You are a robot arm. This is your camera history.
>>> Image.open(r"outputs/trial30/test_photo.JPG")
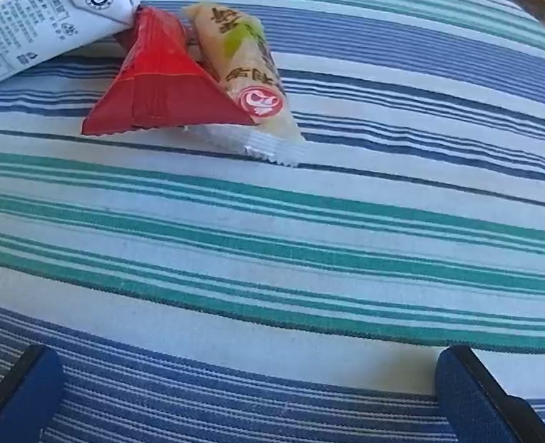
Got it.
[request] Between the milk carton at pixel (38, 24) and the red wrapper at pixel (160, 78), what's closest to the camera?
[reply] the red wrapper
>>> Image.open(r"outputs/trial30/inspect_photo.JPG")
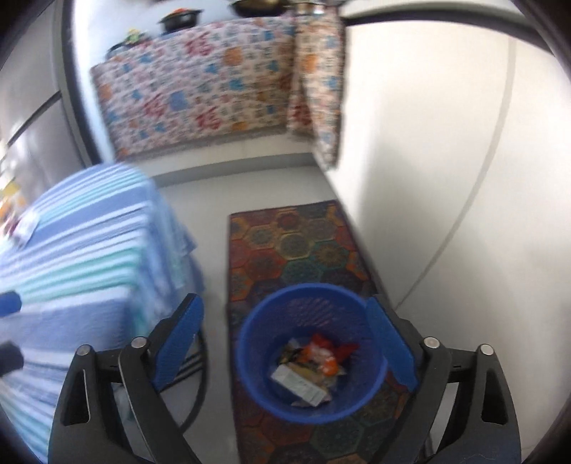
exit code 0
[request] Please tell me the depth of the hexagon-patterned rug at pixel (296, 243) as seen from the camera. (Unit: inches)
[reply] 30.8 inches
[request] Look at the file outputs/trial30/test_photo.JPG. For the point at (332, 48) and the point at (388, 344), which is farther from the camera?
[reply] the point at (332, 48)
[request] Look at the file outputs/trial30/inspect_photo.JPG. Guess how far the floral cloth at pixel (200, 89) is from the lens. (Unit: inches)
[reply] 28.2 inches
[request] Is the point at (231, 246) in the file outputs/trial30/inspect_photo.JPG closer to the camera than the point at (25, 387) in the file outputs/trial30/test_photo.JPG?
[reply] no
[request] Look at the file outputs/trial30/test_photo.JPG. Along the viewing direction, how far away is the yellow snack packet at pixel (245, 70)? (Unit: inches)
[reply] 5.7 inches
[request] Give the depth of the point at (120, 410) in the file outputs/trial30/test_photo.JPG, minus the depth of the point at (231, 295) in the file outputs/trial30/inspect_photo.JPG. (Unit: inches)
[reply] -21.6 inches
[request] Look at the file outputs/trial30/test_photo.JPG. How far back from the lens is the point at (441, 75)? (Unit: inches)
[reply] 7.5 inches
